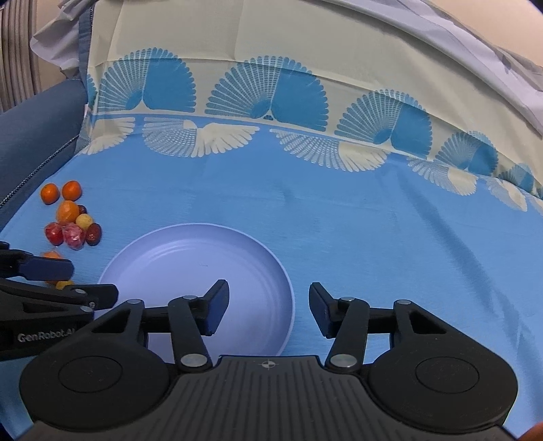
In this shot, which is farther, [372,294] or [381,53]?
[381,53]

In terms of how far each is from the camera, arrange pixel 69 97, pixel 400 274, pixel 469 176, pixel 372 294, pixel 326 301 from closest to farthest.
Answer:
pixel 326 301
pixel 372 294
pixel 400 274
pixel 69 97
pixel 469 176

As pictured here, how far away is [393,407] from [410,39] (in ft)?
2.290

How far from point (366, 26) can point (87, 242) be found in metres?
0.686

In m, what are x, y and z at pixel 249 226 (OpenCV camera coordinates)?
(-0.026, -0.001, 0.337)

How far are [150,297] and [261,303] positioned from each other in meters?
0.119

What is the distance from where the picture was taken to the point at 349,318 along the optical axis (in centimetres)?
8.0

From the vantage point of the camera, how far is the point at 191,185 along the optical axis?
0.395 meters

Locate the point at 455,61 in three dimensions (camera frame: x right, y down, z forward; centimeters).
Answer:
(49.3, -44.0, 42.1)

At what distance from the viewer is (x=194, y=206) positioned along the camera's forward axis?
35.9cm

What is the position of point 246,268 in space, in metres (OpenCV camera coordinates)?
(-0.025, 0.045, 0.280)

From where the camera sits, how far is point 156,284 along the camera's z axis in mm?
254

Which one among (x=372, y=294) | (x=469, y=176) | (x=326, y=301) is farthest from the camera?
(x=469, y=176)

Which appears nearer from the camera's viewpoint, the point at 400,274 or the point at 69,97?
the point at 400,274

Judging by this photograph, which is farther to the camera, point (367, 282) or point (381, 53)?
point (381, 53)

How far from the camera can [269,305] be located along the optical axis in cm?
24.8

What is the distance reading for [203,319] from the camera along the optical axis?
90 millimetres

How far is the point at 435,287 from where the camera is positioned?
0.280 m

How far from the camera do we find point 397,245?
333mm

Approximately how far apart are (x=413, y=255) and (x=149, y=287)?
0.345 meters

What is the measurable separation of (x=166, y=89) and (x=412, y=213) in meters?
0.581

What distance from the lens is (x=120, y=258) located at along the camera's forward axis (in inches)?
9.77

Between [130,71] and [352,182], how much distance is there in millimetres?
562
